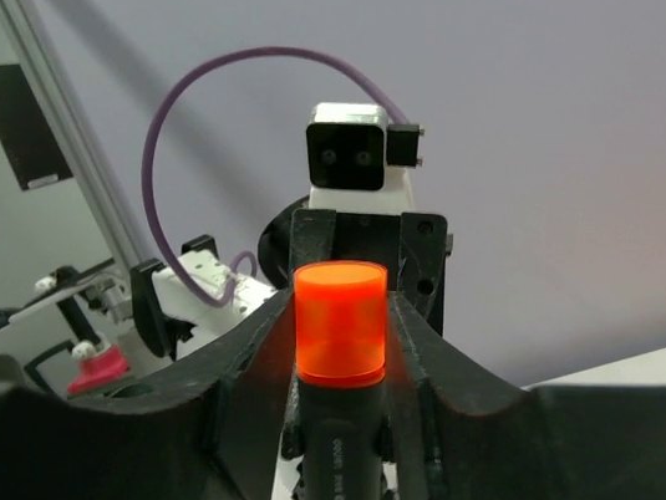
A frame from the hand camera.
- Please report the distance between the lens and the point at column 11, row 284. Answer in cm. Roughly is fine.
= 238
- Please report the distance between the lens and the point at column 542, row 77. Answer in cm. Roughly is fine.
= 64
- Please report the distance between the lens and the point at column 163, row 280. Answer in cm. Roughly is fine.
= 48
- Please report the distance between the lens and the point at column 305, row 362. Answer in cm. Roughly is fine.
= 14
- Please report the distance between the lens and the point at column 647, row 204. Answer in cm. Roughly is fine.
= 67
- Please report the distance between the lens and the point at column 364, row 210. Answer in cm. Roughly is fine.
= 26
